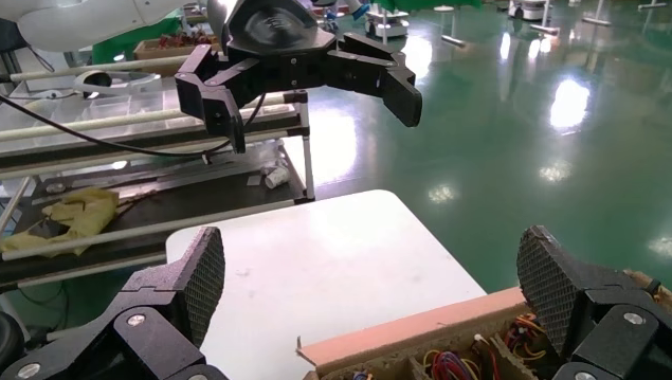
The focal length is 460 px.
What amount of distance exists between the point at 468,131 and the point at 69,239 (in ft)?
8.119

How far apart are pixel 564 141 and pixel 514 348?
2.842 meters

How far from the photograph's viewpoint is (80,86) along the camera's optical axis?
1.675 meters

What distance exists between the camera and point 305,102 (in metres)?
1.542

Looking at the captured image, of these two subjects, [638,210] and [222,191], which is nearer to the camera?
[222,191]

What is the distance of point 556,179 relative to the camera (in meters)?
2.563

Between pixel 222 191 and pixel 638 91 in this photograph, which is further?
pixel 638 91

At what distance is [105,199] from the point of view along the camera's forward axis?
1.695 metres

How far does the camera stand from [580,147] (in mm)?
2877

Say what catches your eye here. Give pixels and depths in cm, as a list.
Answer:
- white table [310, 264]: 98.6 cm

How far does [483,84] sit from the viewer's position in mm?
3934

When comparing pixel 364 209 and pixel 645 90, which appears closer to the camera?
pixel 364 209

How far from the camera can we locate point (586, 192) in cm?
243.6

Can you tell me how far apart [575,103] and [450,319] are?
352.1 centimetres

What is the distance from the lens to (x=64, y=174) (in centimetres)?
203.0

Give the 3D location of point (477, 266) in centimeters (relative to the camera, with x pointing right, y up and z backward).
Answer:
(61.6, -33.3, -198.6)

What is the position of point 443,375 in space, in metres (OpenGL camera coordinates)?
(0.100, -0.172, -0.417)

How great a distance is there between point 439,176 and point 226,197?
132.0 centimetres
